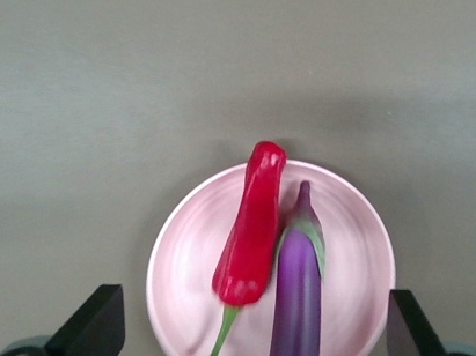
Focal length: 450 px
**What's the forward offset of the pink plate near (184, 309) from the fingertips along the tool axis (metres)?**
0.195

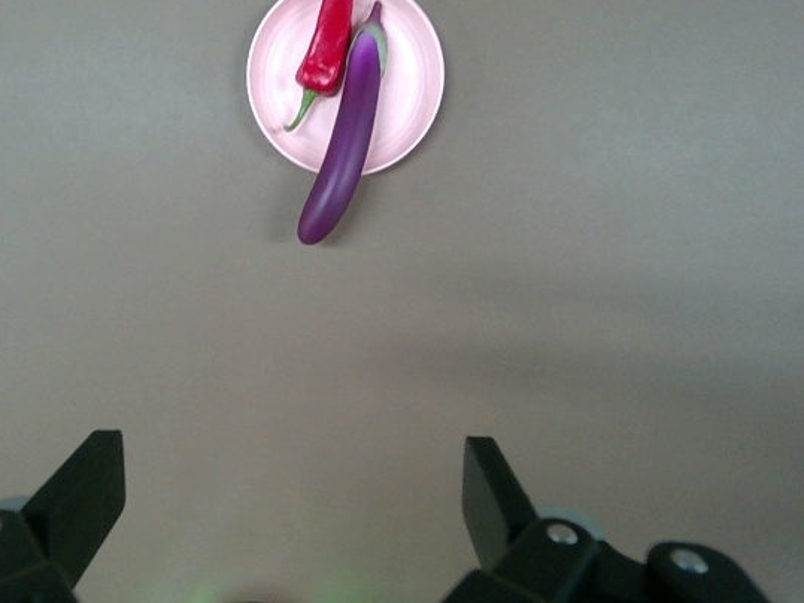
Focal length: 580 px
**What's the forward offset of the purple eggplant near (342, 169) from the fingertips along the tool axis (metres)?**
0.401

